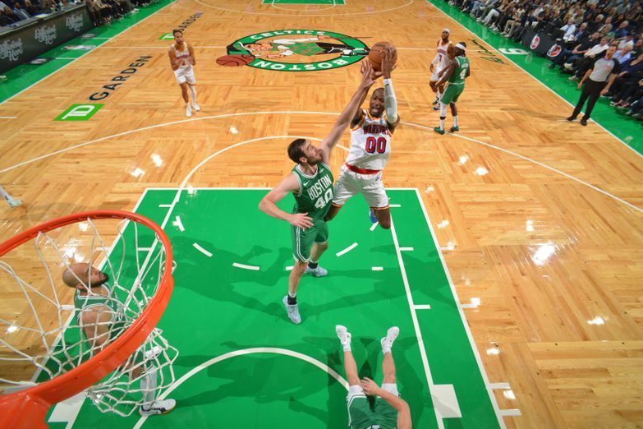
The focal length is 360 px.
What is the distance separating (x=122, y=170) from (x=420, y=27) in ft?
47.5

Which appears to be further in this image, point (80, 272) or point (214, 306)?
point (214, 306)

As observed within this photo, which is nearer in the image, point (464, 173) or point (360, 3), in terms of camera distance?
point (464, 173)

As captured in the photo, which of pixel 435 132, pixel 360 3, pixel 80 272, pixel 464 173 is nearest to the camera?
pixel 80 272

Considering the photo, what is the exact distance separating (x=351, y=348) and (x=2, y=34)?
45.4ft

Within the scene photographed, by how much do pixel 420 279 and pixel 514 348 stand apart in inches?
52.3

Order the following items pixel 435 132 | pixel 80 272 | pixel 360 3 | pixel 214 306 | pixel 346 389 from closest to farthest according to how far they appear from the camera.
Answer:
pixel 80 272
pixel 346 389
pixel 214 306
pixel 435 132
pixel 360 3

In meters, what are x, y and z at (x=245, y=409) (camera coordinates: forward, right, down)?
(3.61, -0.76, 1.95)

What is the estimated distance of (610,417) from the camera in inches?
141

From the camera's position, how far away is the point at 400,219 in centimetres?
591

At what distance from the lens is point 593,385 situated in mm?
3844

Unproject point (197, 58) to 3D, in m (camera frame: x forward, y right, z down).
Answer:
(12.33, -4.21, -5.29)

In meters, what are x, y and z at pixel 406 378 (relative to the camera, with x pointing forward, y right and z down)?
(3.84, 0.91, 1.74)

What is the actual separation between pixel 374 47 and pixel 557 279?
3.98 m

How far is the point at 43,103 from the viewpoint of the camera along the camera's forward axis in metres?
9.33

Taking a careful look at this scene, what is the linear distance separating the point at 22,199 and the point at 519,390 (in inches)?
312

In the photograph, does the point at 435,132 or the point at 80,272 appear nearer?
the point at 80,272

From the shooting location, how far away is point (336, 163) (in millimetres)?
7170

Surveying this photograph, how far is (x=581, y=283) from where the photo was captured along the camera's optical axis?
16.2 feet

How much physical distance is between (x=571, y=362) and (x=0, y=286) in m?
7.16

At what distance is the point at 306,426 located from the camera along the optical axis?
3.48 metres

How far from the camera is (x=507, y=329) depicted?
4.36m

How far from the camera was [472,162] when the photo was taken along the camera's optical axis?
7345 mm
